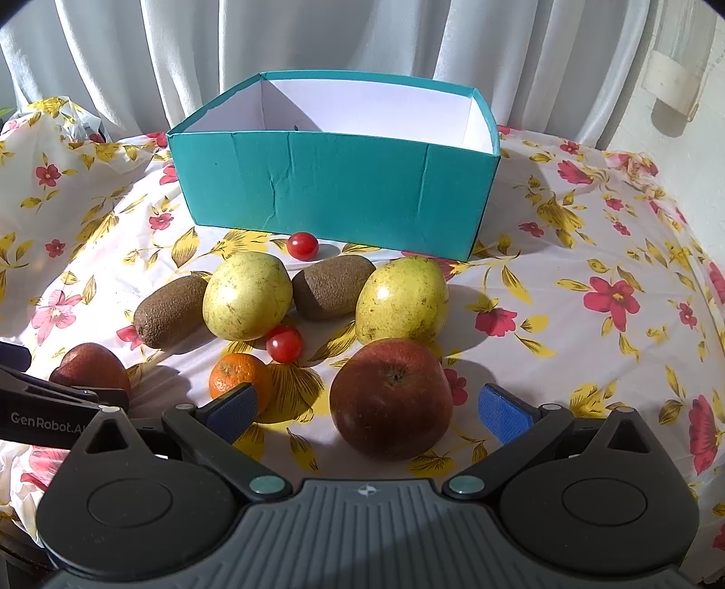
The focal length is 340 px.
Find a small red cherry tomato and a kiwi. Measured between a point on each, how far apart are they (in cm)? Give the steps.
Small red cherry tomato: at (303, 246), depth ≈ 27.9 cm
Kiwi: at (326, 291), depth ≈ 23.4 cm
Offset in the image plane ≈ 4.7 cm
Depth offset = 27.9 - 23.4 = 4.5 cm
Straight-line distance = sqrt(offset in the image plane^2 + depth offset^2) = sqrt(4.7^2 + 4.5^2) = 6.5 cm
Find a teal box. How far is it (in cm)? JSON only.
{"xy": [384, 160], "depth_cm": 23.1}
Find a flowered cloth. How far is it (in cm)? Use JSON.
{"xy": [587, 299], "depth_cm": 28.0}
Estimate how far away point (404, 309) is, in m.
0.20
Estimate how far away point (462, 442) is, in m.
0.20
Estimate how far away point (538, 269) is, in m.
0.30
